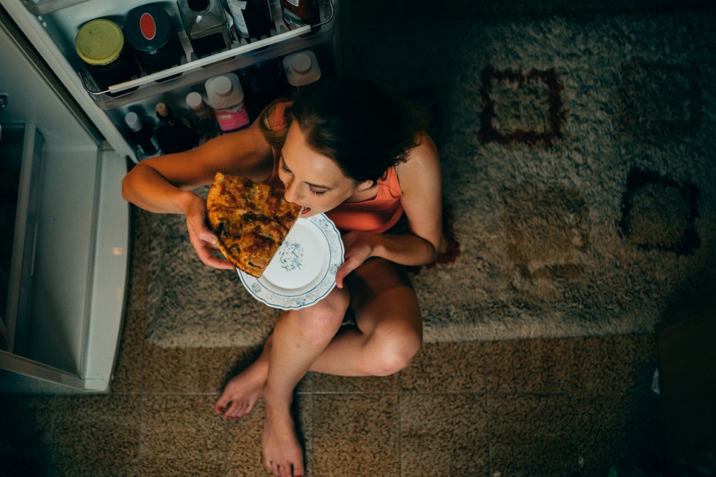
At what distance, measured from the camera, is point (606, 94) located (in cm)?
187

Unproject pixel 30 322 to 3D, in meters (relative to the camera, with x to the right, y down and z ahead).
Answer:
(-0.90, 0.23, 1.54)

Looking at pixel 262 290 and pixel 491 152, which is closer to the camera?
pixel 262 290

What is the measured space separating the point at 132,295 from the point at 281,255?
0.65 m

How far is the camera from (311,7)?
47.7 inches

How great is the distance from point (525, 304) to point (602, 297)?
23 centimetres

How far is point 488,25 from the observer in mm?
1910

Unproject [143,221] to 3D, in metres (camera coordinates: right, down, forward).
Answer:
(-0.66, -0.05, 1.75)

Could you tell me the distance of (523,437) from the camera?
65.8 inches

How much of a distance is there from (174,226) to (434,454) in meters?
1.02

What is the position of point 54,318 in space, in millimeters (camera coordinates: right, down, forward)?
(-837, 221, 1557)

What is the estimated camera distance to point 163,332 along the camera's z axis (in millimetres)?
1678

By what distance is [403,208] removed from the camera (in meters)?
1.44

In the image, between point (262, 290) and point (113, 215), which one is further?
point (113, 215)

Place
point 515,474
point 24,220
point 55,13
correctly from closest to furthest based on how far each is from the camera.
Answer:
point 55,13, point 24,220, point 515,474

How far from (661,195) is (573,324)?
494 mm

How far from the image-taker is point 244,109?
1462 mm

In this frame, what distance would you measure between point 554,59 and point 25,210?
162 centimetres

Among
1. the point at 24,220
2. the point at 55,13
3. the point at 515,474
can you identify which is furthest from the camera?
the point at 515,474

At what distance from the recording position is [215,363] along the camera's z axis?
5.52ft

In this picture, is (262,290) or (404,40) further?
(404,40)

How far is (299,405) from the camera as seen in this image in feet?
5.48

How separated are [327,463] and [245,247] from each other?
788mm
